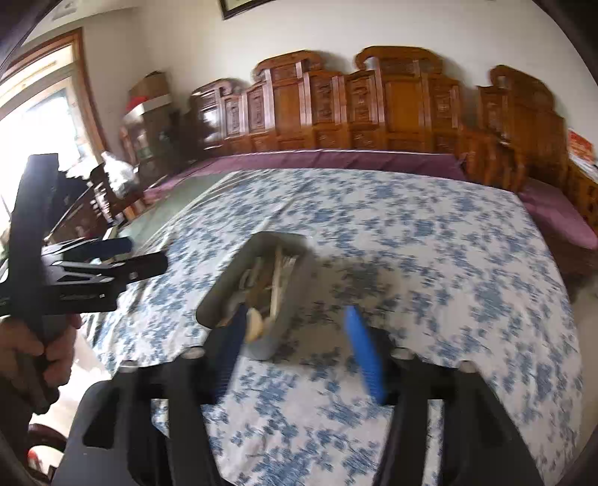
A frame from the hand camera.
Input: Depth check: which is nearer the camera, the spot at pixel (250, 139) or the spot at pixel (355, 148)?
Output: the spot at pixel (355, 148)
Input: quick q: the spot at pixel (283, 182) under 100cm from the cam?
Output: yes
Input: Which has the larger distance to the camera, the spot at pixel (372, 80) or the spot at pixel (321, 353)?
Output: the spot at pixel (372, 80)
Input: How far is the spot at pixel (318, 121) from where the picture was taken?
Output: about 123.2cm
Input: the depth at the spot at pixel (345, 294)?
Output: about 34.6cm
